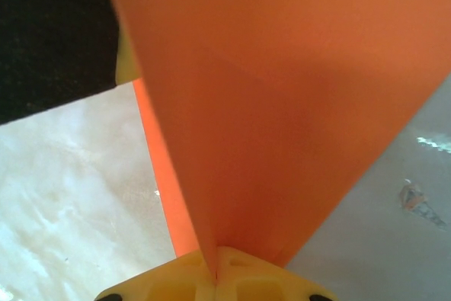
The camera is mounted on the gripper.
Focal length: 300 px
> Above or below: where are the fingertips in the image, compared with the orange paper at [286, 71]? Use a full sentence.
The fingertips appear below the orange paper at [286, 71] in the image.
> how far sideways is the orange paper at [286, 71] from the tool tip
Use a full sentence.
The left/right displacement of the orange paper at [286, 71] relative to the tool tip is 0.7 inches to the right.
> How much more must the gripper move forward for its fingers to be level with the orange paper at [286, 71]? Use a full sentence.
Depth-wise, along the approach, the orange paper at [286, 71] lies in front of the fingers by 0.4 inches.
